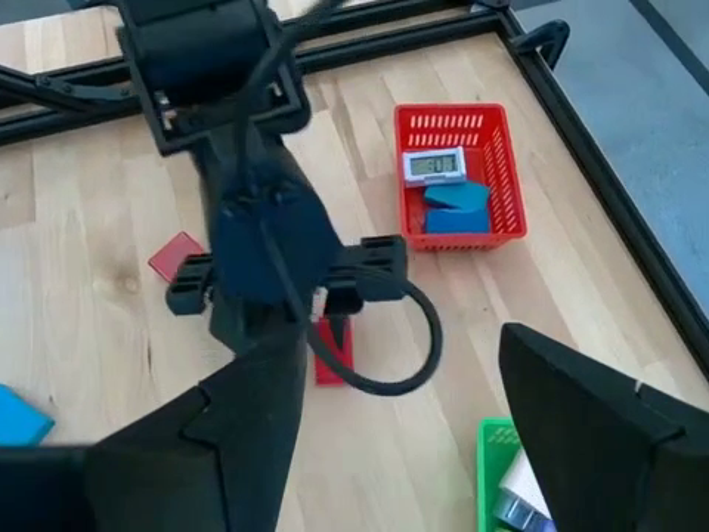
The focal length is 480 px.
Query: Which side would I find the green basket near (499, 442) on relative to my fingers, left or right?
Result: right
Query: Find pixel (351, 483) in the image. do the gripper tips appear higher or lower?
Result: higher
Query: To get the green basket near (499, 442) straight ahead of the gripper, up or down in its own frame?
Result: down
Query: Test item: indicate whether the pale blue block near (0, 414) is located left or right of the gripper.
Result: left
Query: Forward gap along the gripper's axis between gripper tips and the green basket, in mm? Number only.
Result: 218
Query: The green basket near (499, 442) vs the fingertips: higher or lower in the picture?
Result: lower
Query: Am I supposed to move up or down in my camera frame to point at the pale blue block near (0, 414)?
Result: down
